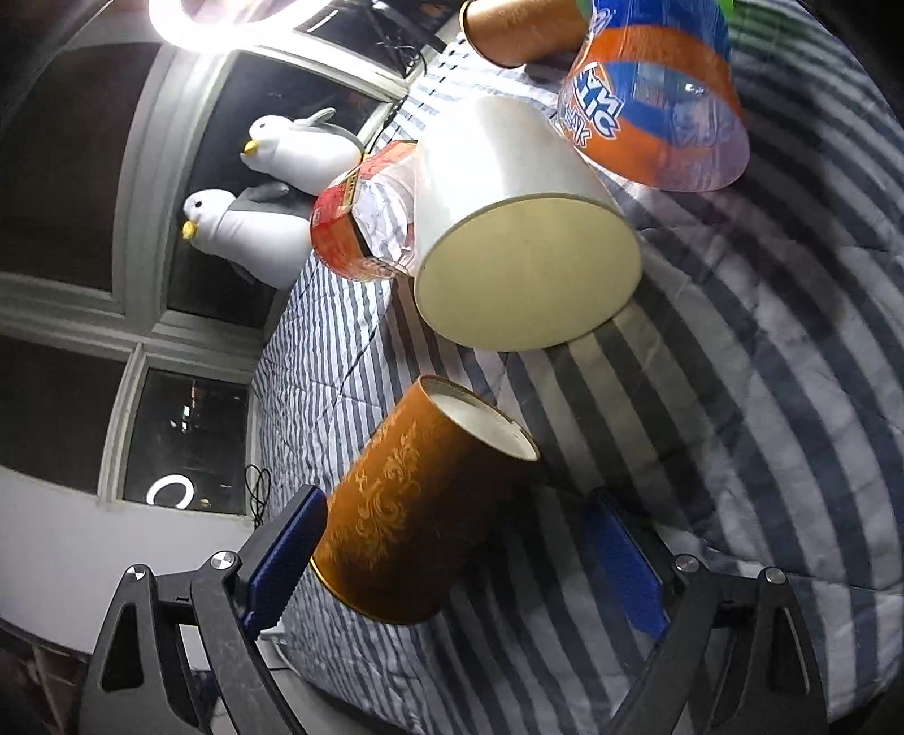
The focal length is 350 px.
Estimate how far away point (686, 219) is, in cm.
9.7
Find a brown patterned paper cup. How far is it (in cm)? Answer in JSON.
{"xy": [422, 496], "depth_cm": 10.9}
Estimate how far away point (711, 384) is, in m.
0.088
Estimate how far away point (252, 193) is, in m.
0.456
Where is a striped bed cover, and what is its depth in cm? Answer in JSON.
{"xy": [739, 404], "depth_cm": 8.0}
